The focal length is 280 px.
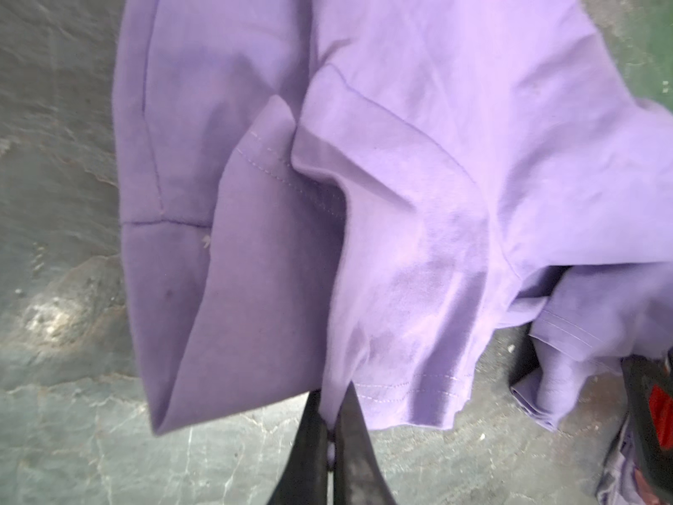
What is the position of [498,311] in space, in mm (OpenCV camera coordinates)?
(100, 33, 177)

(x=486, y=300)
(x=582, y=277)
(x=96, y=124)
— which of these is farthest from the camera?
(x=582, y=277)

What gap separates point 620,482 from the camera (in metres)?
0.397

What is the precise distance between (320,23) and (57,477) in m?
0.181

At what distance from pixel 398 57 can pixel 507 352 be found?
0.722ft

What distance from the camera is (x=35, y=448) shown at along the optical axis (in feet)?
0.325

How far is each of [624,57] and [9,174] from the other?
1.339 ft

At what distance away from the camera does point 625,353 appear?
20.8cm

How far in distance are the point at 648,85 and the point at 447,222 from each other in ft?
1.062

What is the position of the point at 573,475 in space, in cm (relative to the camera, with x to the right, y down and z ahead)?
(28.5, 25.0, 35.3)

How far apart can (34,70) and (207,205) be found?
6.0 cm

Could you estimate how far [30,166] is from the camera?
0.085m

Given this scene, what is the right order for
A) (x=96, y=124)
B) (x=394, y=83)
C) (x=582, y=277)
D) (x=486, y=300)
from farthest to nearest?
(x=582, y=277), (x=486, y=300), (x=394, y=83), (x=96, y=124)

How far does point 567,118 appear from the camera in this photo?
5.62 inches

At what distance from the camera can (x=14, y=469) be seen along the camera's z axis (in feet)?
0.320

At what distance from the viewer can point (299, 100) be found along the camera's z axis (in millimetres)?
104

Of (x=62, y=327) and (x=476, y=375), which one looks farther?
(x=476, y=375)

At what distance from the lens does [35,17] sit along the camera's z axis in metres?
0.079

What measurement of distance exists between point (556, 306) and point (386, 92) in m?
0.196

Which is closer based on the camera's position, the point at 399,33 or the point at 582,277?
the point at 399,33

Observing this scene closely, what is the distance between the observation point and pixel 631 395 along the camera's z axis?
0.714 ft

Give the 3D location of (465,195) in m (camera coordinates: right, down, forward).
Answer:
(0.059, -0.025, 0.129)
